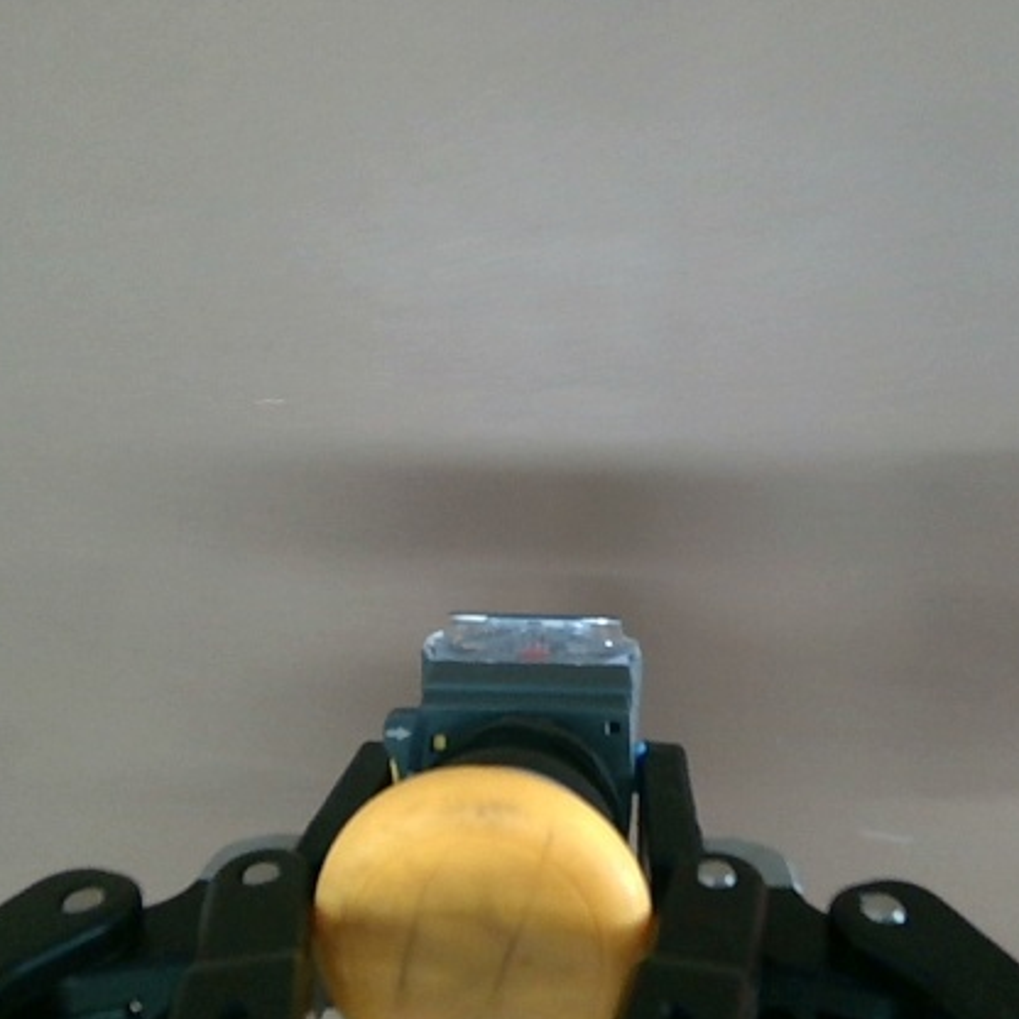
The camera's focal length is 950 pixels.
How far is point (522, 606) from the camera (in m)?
0.297
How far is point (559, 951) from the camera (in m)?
0.104
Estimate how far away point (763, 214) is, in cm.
28.8
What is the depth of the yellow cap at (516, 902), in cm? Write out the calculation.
Physical size ≈ 3.8 cm
Edges: (317, 902), (650, 902)
Size in the image = 650 − 317 = 333 px
Depth = focal length × physical size ÷ size in the image = 950 × 3.8 ÷ 333 = 10.8 cm
